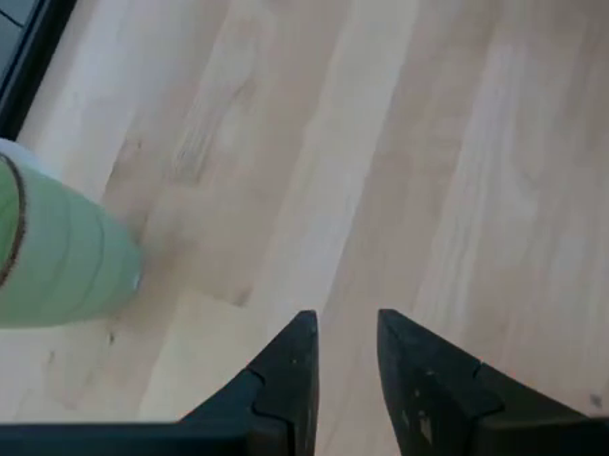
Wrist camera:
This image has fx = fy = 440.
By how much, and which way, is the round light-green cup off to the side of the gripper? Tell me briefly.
Looks like 13.8 cm to the left.
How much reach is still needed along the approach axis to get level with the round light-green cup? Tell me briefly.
Roughly 8.3 cm.
